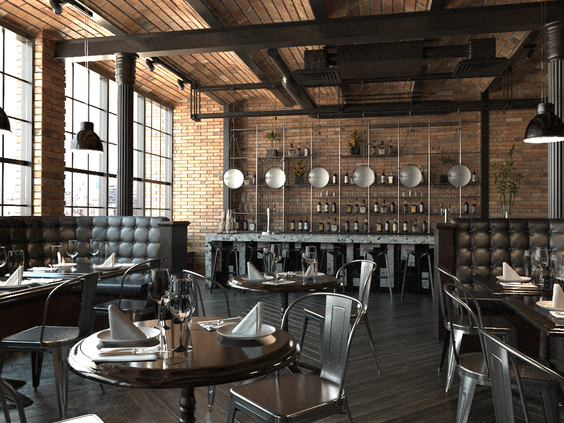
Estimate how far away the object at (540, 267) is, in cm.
334.2
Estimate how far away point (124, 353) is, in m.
1.642
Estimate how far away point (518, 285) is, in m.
3.310
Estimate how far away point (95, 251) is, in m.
4.378
